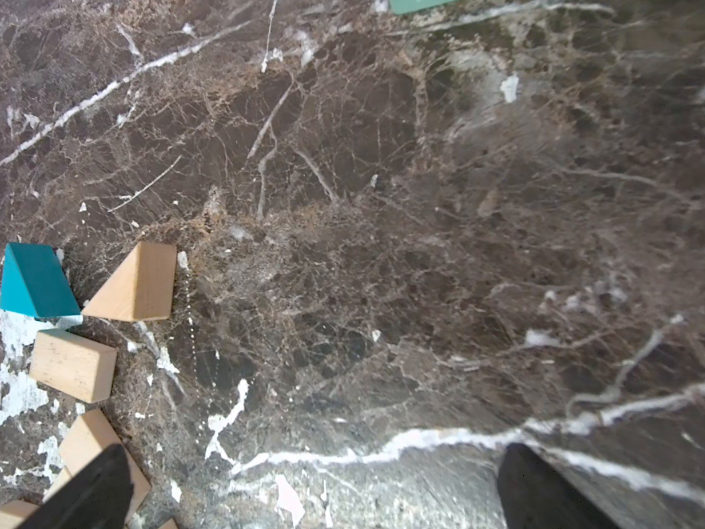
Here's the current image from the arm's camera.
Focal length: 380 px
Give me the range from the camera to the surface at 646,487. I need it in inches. Roughly 6.2 inches from the viewpoint.
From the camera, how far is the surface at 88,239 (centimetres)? Looks like 24.4 centimetres.
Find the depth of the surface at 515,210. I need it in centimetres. Roughly 17.3 centimetres from the viewpoint.
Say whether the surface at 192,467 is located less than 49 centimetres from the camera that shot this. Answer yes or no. Yes.
